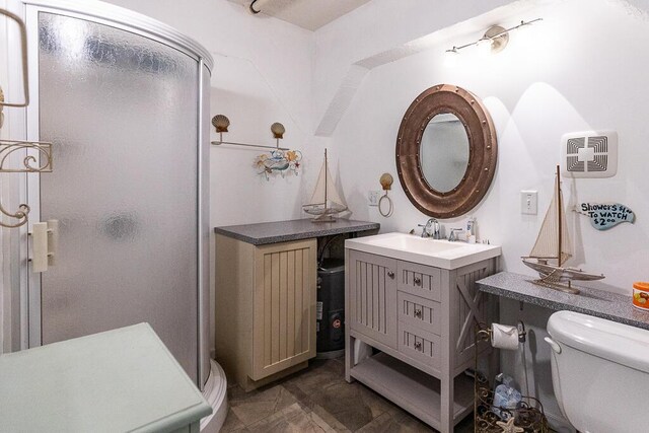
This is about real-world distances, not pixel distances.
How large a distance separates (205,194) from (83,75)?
0.69 m

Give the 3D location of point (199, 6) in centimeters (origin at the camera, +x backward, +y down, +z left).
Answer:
(-230, -139, 83)

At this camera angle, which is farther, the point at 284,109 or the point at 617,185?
the point at 284,109

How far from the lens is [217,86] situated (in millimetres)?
2402

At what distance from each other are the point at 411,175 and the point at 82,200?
1.86 m

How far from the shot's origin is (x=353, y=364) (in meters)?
2.22

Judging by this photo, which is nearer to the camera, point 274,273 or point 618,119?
point 618,119

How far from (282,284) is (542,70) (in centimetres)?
182

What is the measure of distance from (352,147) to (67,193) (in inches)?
79.8

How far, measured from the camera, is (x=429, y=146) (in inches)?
89.8

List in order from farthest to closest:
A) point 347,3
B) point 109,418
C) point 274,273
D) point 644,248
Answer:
point 347,3 → point 274,273 → point 644,248 → point 109,418

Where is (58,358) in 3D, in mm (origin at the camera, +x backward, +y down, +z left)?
(-844, 345, 646)

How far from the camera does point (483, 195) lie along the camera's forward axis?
2016 mm

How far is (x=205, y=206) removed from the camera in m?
1.74

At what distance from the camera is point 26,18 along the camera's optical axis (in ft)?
3.66

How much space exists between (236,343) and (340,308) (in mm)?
756

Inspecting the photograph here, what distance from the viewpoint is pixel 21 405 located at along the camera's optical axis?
2.19ft

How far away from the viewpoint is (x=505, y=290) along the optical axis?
1.57 metres

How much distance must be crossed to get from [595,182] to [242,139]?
212 centimetres

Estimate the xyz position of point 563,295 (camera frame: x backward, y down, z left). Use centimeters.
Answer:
(-150, 34, -103)

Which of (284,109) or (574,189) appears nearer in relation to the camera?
(574,189)

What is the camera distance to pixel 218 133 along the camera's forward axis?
2.41 metres

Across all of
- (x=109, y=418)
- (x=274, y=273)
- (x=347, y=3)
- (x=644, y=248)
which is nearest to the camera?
(x=109, y=418)
